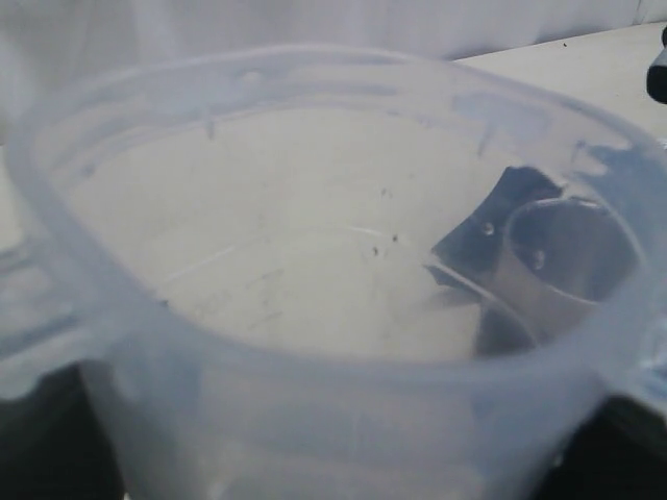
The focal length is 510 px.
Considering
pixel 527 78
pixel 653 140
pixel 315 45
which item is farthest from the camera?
pixel 527 78

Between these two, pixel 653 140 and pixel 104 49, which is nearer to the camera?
pixel 104 49

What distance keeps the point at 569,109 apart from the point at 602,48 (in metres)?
0.22

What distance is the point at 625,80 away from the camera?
57.1 centimetres

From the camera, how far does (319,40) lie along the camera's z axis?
0.52 metres

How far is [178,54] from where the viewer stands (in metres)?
0.45

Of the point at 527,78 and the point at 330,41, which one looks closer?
the point at 330,41

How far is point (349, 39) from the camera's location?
0.54 metres

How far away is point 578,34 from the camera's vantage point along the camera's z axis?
2.302 feet

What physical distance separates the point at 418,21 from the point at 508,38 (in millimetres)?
146

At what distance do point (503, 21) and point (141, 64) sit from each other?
430mm

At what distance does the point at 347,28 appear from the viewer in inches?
20.85

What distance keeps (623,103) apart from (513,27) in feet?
0.61

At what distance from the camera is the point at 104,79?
1.414ft

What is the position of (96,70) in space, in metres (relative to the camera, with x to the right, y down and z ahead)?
(-0.193, -0.128, 0.425)

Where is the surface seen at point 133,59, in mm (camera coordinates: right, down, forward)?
(-166, -140, 435)

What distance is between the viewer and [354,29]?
535mm

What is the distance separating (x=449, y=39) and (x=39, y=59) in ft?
1.40

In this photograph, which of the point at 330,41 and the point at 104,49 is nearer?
the point at 104,49

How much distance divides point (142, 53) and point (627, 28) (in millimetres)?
670

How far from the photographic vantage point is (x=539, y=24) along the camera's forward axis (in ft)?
2.16

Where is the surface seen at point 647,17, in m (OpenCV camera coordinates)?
(0.464, -0.308, 0.760)

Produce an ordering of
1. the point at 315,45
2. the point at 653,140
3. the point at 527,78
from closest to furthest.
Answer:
the point at 653,140
the point at 315,45
the point at 527,78
